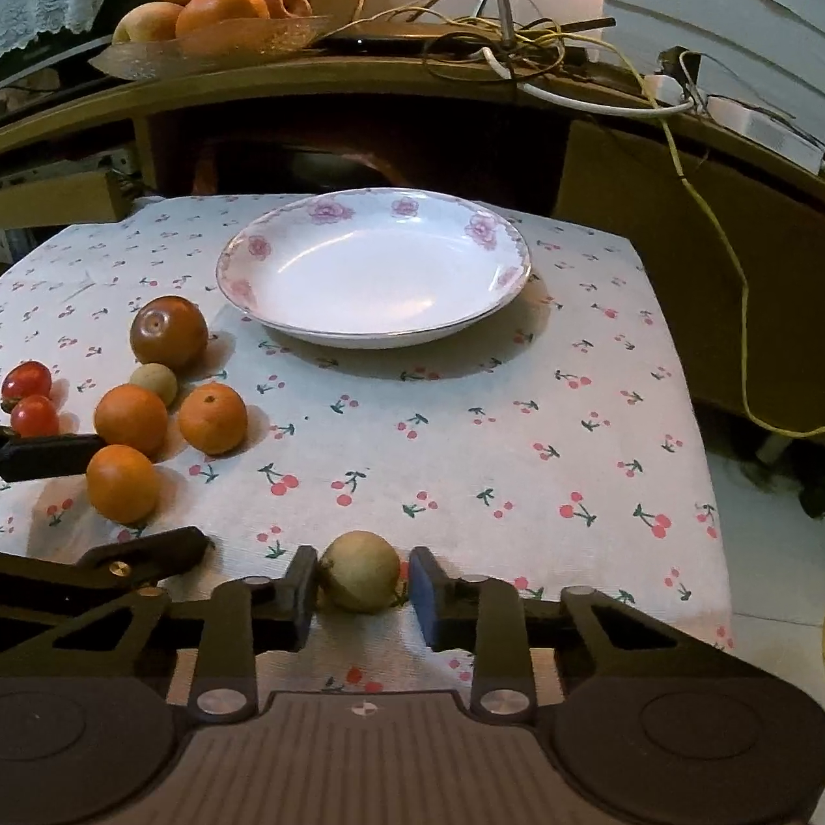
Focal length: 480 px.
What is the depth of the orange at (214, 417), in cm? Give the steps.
Real span ~ 3.1 cm
Edge pixels: (183, 437), (242, 401)
Span in pixels = sqrt((242 - 183)**2 + (437 - 401)**2) = 69 px
Depth = focal length * real span / span in pixels = 480 * 3.1 / 69 = 21.6 cm
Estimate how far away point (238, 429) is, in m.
0.21
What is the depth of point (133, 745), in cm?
4.3
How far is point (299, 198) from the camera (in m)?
0.41
